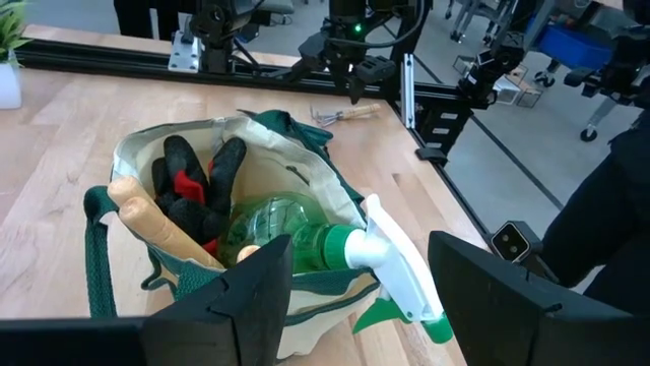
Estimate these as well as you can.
Say the depth of the green spray bottle at pixel 304,244. Roughly is fine. -> Measured from the camera, the green spray bottle at pixel 304,244 is 23 cm away.
Could you work out the distance between the green spray bottle at pixel 304,244 and the surface at 523,123? Roughly is fine. -> The distance from the green spray bottle at pixel 304,244 to the surface at 523,123 is 346 cm.
what is distance of the surface at 109,43 to the camera
Roughly is fine. -> The scene depth at the surface at 109,43 is 62 cm.
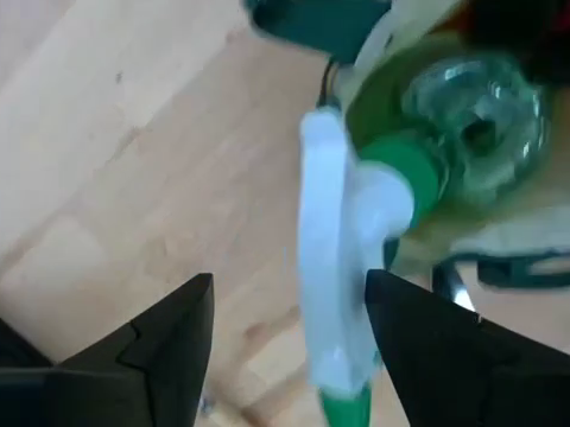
Say the depth of the surface at 63,317. Roughly is fine. -> Measured from the camera, the surface at 63,317 is 32 cm away.
Could you work out the distance between the surface at 0,185 and the surface at 83,224? Roughly is fine. -> The distance from the surface at 0,185 to the surface at 83,224 is 7 cm.
what is distance of the surface at 83,224 to the camera
Roughly is fine. -> The scene depth at the surface at 83,224 is 30 cm.
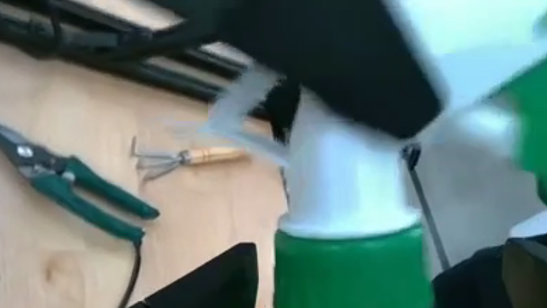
Say the depth of the surface at 356,265. Roughly is fine. -> Measured from the camera, the surface at 356,265 is 7 cm away.
Could you work out the distance between the green cap at pixel 346,269 and the surface at 234,199? Roughly is fine. -> The distance from the green cap at pixel 346,269 to the surface at 234,199 is 45 cm.
what is distance of the green cap at pixel 346,269 to the camera
Roughly is fine. -> The scene depth at the green cap at pixel 346,269 is 7 cm.
